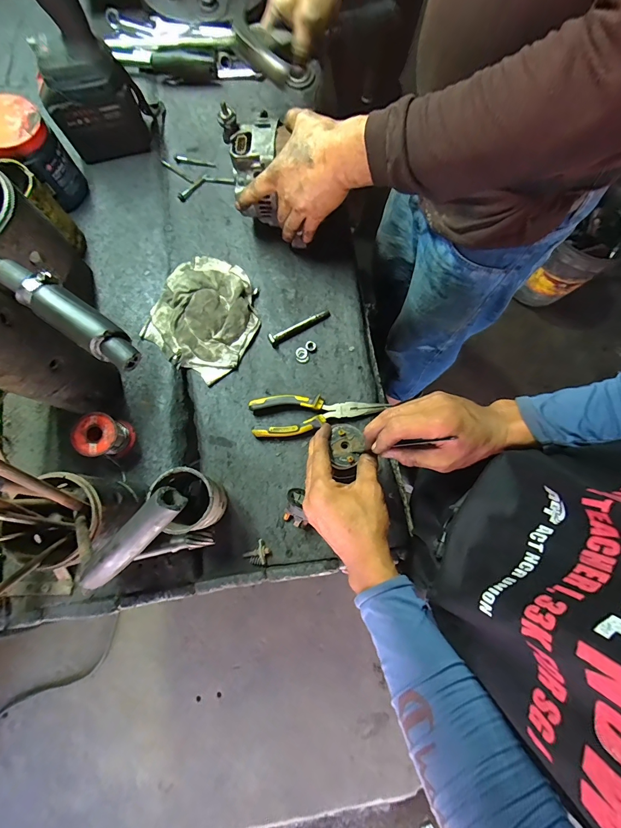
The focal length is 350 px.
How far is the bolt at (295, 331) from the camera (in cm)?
52.9
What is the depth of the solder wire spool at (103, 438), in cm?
45.8
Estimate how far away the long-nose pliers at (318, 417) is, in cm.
49.9
